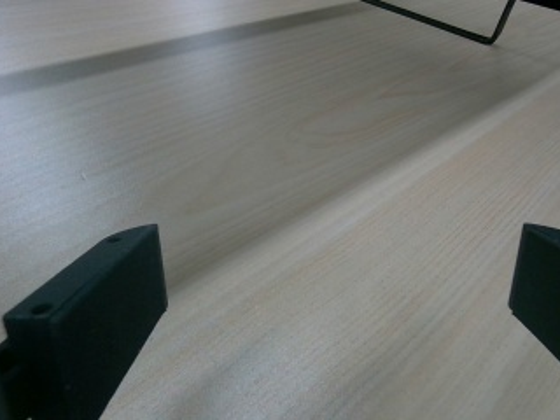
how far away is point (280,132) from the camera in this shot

Around 0.241m.

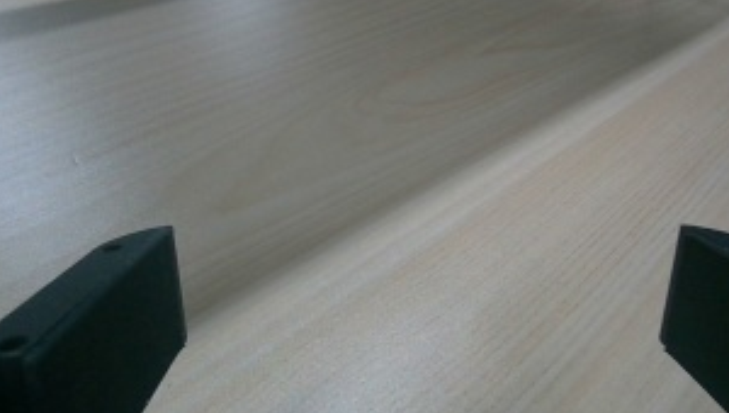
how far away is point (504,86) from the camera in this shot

Around 0.262m.

